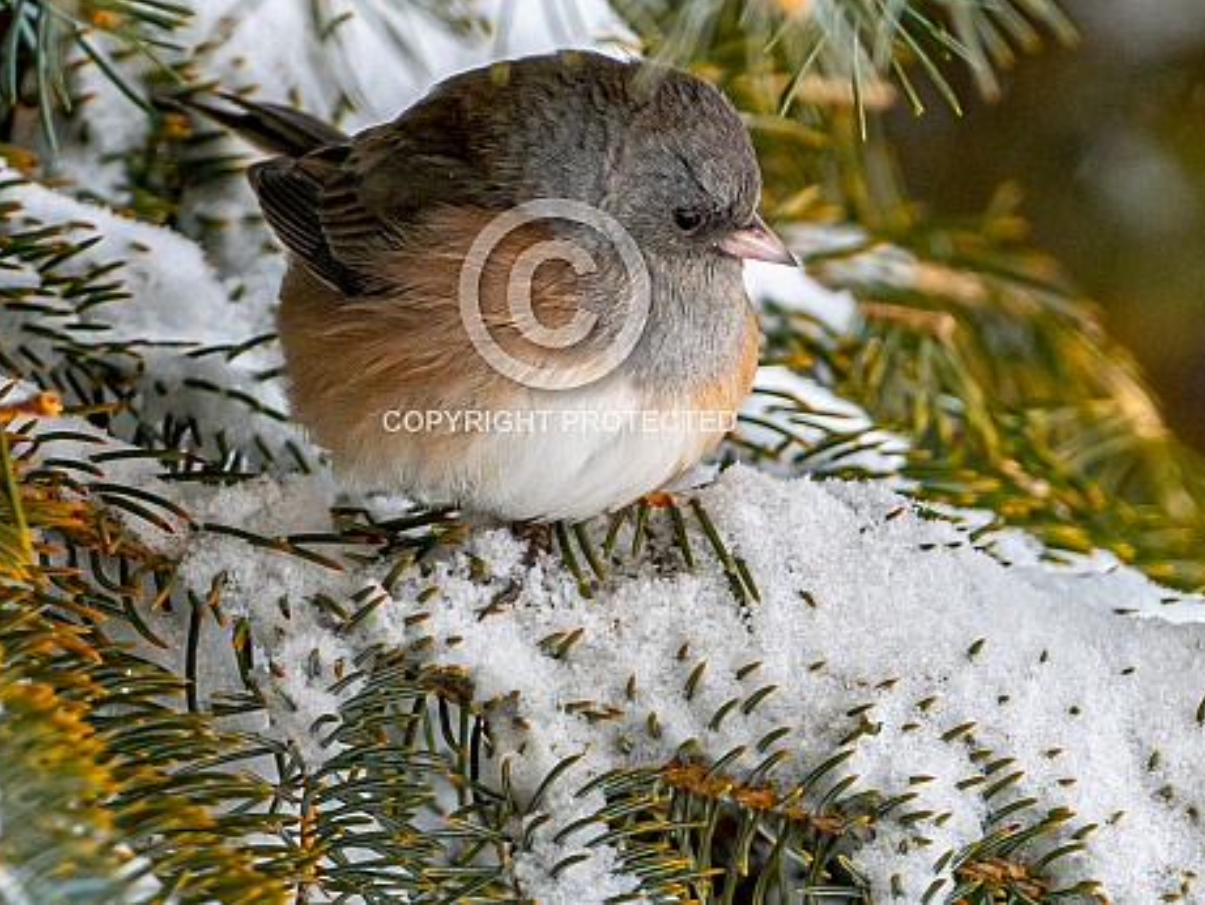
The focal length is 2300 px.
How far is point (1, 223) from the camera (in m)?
0.413
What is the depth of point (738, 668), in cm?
35.8
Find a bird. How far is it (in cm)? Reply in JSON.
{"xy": [513, 281], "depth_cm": 42.8}
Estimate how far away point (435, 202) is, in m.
0.446
